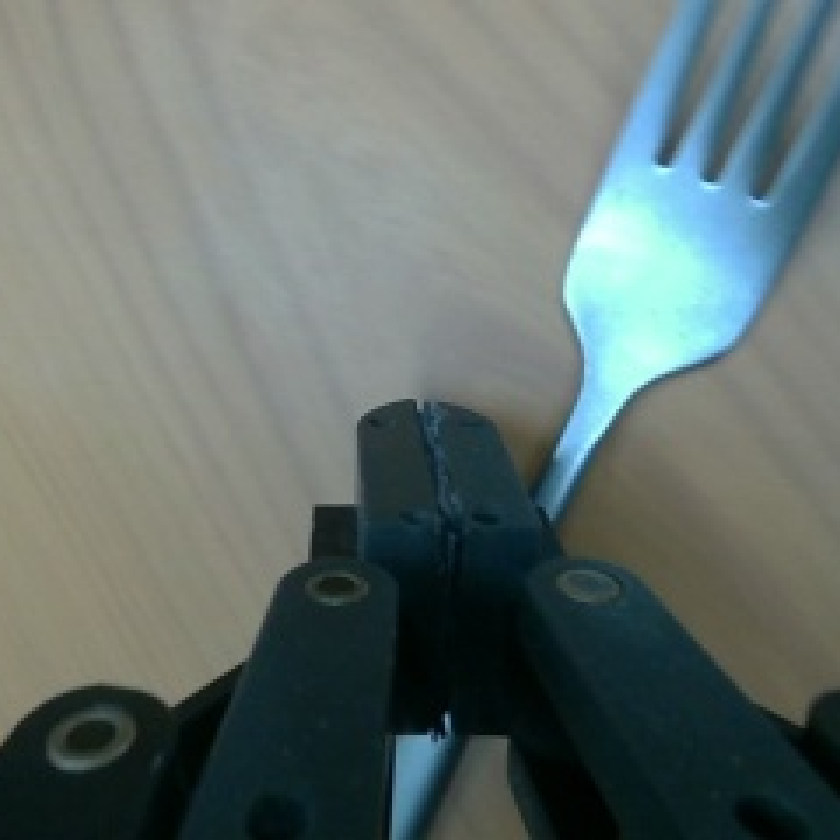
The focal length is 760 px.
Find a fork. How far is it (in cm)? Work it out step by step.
Location: (705, 204)
Edge pixels: (597, 195), (771, 279)
Size in pixels = sqrt((771 - 597)**2 + (279 - 195)**2) = 193 px
Real size ~ 2.4 cm
Distance from the camera = focal length * real size / size in pixels = 760 * 2.4 / 193 = 9.5 cm
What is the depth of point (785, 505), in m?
0.093
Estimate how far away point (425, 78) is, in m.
0.108
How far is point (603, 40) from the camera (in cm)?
9.9
